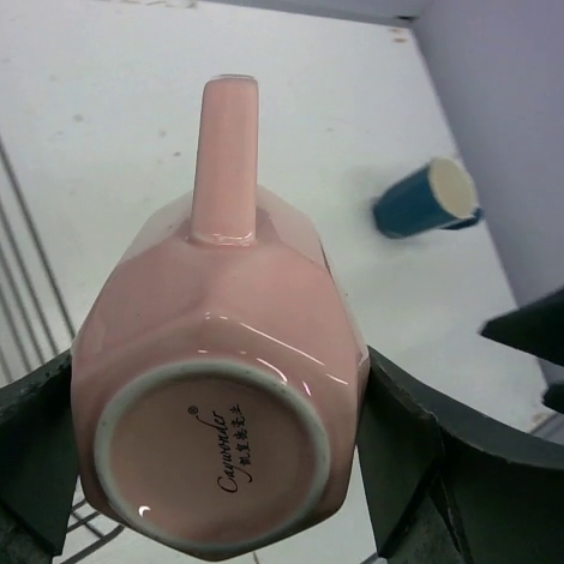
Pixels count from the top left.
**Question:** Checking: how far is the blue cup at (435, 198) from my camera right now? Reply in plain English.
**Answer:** The blue cup at (435, 198) lies at roughly 55.2 cm from the camera.

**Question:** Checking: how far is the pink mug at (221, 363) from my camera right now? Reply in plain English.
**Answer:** The pink mug at (221, 363) lies at roughly 8.6 cm from the camera.

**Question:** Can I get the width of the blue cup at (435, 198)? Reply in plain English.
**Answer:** The span of the blue cup at (435, 198) from edge to edge is 7.7 cm.

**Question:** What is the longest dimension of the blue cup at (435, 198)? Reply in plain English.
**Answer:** The overall length of the blue cup at (435, 198) works out to 12.8 cm.

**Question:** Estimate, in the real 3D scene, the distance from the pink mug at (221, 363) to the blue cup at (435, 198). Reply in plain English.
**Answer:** Measured in 3D, the distance from the pink mug at (221, 363) to the blue cup at (435, 198) is 53.3 cm.

